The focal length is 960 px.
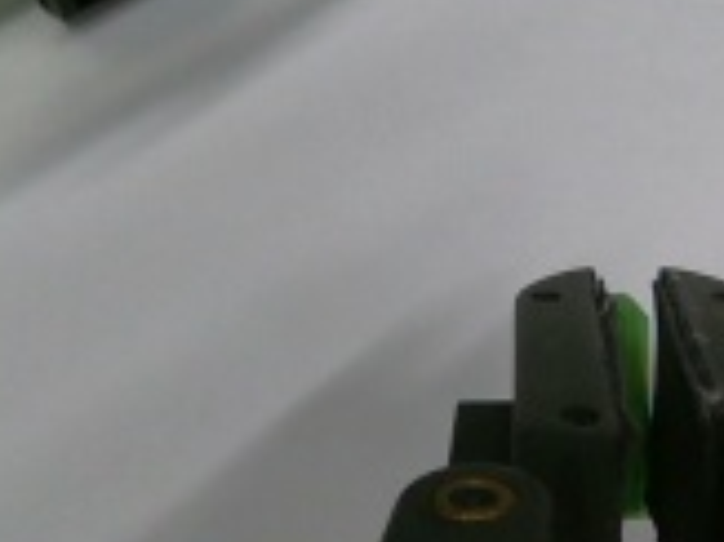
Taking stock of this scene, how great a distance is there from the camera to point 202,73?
0.459ft

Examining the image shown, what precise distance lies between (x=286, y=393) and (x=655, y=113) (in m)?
0.07

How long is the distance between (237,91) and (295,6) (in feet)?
0.05

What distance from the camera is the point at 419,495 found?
2.84 inches

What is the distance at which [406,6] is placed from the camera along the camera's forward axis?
0.14 meters

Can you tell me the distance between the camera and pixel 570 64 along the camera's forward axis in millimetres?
143

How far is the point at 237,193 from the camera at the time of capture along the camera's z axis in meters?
0.13

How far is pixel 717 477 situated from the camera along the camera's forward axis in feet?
0.24

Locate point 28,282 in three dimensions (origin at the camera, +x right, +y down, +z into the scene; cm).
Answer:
(-4.0, 0.2, 12.9)

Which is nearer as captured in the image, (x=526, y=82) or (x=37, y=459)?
(x=37, y=459)

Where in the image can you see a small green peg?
[637, 406]

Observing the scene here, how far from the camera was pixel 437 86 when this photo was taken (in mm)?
140

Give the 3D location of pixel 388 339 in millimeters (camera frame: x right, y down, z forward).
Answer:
(4, 9, 127)

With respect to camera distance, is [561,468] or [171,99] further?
[171,99]

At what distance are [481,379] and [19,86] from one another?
0.07 metres

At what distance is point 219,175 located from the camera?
0.442 ft

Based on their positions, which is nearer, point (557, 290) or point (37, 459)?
point (557, 290)
